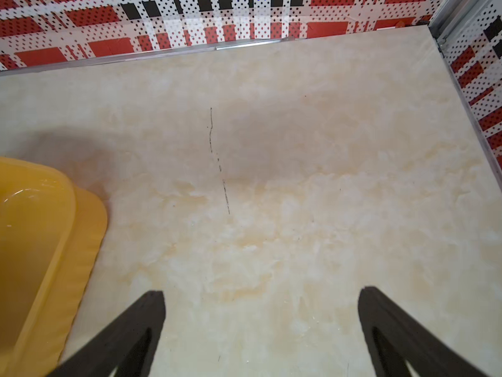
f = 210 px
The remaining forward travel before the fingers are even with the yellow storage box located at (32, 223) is 153 millimetres.
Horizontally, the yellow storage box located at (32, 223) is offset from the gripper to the left.
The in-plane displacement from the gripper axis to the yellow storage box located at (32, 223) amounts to 288 millimetres to the left and 70 millimetres down.
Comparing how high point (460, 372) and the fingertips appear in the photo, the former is lower.
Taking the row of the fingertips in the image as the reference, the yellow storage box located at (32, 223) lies above it.
